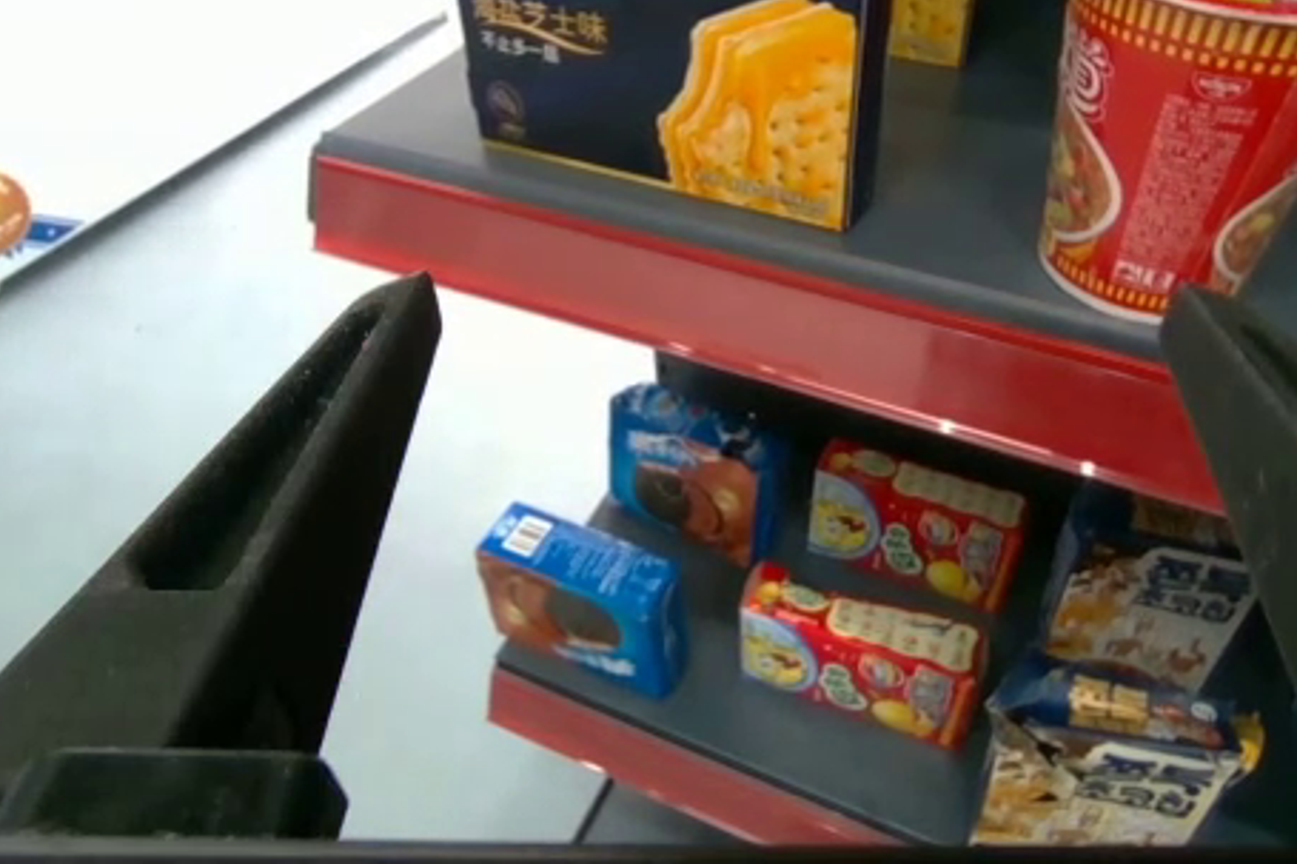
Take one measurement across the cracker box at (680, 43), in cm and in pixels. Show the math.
Actual size ~ 14.1 cm
Endpoints: (460, 16), (885, 68)
Apparent size = sqrt((885 - 460)**2 + (68 - 16)**2) = 428 px
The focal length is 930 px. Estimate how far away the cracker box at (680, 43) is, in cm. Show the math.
Distance from the camera = focal length * actual size / apparent size = 930 * 14.1 / 428 = 30.6 cm
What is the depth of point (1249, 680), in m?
0.58
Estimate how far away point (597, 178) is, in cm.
31.9
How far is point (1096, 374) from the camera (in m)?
0.27
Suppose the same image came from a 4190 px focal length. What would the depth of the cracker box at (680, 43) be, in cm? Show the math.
Distance from the camera = focal length * actual size / apparent size = 4190 * 14.1 / 428 = 138.0 cm
